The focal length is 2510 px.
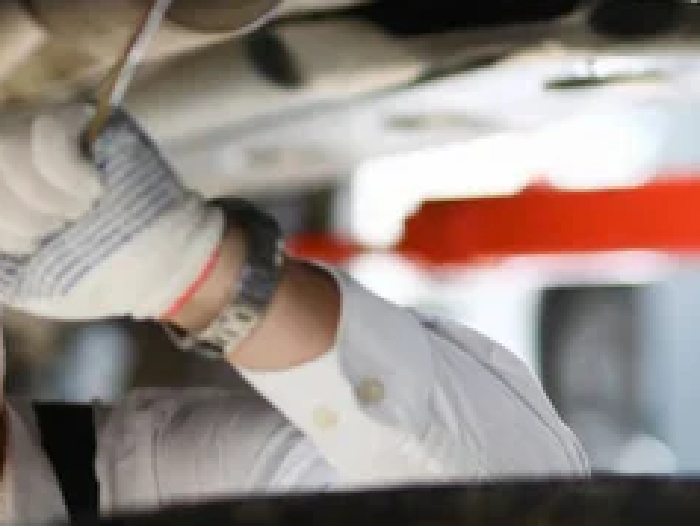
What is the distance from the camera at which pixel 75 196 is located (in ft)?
3.33

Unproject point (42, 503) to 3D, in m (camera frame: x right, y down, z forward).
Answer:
(-0.18, 0.14, 1.50)

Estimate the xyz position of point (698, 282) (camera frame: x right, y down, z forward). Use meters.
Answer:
(0.80, 0.04, 5.83)

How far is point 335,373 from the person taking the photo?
1.21 meters

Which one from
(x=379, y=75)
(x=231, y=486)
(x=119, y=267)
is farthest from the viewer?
(x=379, y=75)

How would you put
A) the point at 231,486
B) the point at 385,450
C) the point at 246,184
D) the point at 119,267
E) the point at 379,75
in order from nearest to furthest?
1. the point at 119,267
2. the point at 385,450
3. the point at 231,486
4. the point at 379,75
5. the point at 246,184

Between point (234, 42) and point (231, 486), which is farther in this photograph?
point (234, 42)

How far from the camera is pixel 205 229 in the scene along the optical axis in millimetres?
1088

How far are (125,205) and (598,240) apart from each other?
1965mm

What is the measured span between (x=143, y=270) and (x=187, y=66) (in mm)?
955

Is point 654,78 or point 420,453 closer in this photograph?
point 420,453

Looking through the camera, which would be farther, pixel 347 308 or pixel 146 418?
pixel 146 418

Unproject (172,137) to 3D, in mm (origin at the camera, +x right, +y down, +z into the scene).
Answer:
(-162, -115, 2293)

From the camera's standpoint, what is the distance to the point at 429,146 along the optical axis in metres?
2.55

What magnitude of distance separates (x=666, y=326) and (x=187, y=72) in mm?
4079

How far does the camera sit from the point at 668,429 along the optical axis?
19.4 feet

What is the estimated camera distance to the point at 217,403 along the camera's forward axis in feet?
5.08

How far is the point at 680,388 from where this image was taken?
19.3ft

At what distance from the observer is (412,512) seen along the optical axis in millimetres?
631

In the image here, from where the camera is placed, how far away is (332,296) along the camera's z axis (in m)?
1.21

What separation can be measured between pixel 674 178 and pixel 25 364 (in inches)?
81.0

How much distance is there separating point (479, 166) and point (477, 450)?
499 centimetres

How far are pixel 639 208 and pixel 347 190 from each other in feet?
3.65
